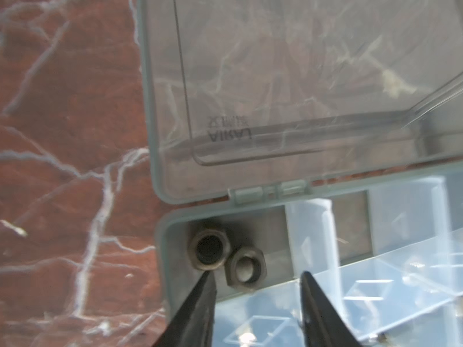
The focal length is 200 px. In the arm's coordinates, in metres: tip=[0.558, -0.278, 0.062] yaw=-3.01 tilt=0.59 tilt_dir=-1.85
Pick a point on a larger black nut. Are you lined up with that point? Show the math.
Larger black nut: at (245, 264)
Spot straight below the gripper: (244, 258)
Offset right in the image ~ 0.002 m
Offset up in the image ~ -0.005 m
Image right, in the arm's axes = (cos(yaw), sin(yaw)) = (cos(-3.01), sin(-3.01)) = (-0.991, -0.131)
Image up, in the arm's axes = (-sin(yaw), cos(yaw)) = (0.131, -0.991)
Move = offset right * image right + offset up * image up = 0.002 * (-0.991, -0.131) + (-0.005) * (0.131, -0.991) = (-0.003, 0.005) m
New position = tip + move = (0.558, -0.278) + (-0.003, 0.005) = (0.555, -0.273) m
Distance to move = sqrt((-0.003)**2 + 0.005**2) = 0.006 m
Lined up (within 0.02 m)? 0.006 < 0.02, so yes
